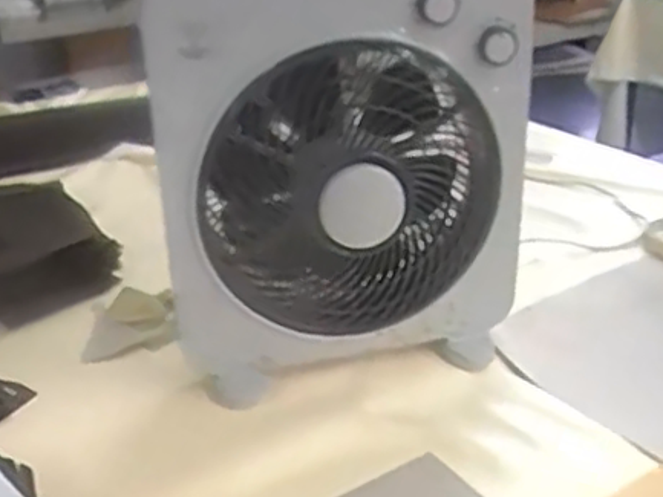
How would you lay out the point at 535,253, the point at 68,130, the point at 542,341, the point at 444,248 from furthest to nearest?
the point at 68,130
the point at 535,253
the point at 542,341
the point at 444,248

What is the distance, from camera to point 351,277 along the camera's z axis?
801 mm

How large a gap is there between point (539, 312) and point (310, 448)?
1.035 ft

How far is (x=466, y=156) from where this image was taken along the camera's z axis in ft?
2.589

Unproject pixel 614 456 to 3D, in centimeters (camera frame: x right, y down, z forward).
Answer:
(23.6, 17.4, 73.9)

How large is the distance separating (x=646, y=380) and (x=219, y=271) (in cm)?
47.9

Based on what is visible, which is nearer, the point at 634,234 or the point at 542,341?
the point at 542,341

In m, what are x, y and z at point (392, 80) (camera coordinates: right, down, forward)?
(0.051, -0.139, 0.744)

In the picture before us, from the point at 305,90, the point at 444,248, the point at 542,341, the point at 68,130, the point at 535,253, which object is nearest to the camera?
the point at 305,90

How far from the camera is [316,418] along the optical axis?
79.9cm

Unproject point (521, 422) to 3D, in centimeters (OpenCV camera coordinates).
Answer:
(17.1, 15.8, 80.5)

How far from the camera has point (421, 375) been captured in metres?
0.859

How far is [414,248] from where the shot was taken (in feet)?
2.661

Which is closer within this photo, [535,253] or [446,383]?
[446,383]

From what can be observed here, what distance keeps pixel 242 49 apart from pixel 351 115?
0.351 feet

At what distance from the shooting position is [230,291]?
79.2cm

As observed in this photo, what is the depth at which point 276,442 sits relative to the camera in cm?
77.3

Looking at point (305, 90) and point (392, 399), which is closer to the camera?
point (305, 90)

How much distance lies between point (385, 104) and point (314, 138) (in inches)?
2.53

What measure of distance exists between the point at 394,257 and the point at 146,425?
0.268 meters

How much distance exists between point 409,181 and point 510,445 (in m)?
0.246

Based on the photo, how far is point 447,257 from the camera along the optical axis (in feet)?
2.651

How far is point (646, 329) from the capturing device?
95.0 centimetres
